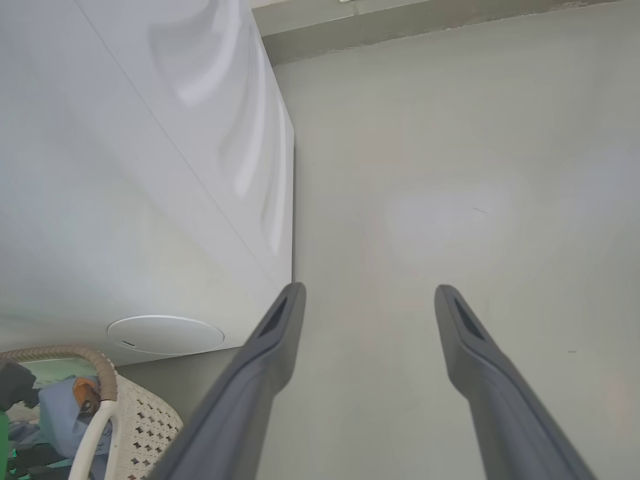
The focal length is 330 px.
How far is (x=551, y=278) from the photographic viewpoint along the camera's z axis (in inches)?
14.03

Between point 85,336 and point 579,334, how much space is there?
0.506m

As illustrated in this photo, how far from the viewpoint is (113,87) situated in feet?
0.565

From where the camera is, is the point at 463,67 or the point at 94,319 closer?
the point at 94,319

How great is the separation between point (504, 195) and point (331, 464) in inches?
15.81

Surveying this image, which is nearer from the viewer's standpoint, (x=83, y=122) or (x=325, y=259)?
(x=83, y=122)

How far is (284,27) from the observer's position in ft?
2.602

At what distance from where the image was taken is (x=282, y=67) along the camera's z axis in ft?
2.769

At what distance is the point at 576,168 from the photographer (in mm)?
434

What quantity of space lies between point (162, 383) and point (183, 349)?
0.055 meters

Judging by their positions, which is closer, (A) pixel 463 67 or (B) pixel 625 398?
(B) pixel 625 398

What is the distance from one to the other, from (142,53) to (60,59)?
0.064 m

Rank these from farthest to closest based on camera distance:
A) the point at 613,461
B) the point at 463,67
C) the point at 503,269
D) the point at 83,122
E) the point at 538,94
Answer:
the point at 463,67 → the point at 538,94 → the point at 503,269 → the point at 613,461 → the point at 83,122

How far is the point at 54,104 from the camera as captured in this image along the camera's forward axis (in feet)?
0.480

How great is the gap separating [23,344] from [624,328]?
2.024 ft

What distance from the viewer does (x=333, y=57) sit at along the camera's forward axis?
0.816m

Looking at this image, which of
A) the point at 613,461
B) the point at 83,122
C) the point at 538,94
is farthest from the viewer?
the point at 538,94

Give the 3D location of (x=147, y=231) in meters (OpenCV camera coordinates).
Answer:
(-0.107, -0.005, 0.216)

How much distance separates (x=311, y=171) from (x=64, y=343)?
408 mm

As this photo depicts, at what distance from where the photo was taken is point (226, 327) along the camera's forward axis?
0.350 meters

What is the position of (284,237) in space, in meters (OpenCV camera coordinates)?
(-0.044, -0.002, 0.410)

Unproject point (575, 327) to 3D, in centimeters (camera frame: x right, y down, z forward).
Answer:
(27.3, 9.4, 31.9)

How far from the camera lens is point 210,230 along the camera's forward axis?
9.53 inches
